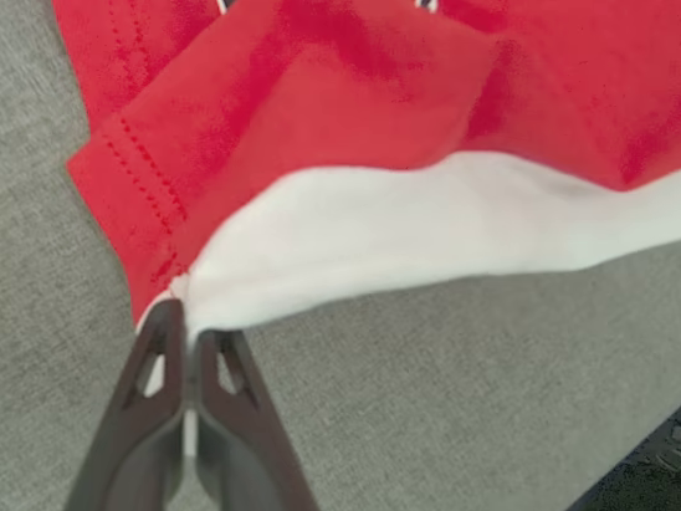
### What is the direct line distance between the surface at (3,388) and the surface at (97,161)? Reply in plain English.
Measured point to point, the surface at (3,388) and the surface at (97,161) are 2.1 in apart.

### What is the direct line distance between the surface at (146,274) and the surface at (671,226)? Reply in plain English.
Measured point to point, the surface at (146,274) and the surface at (671,226) are 5.9 in apart.

### What is the direct line distance between the surface at (300,25) and the surface at (214,19)? Reply in plain English.
Measured point to point, the surface at (300,25) and the surface at (214,19) are 0.8 in apart.

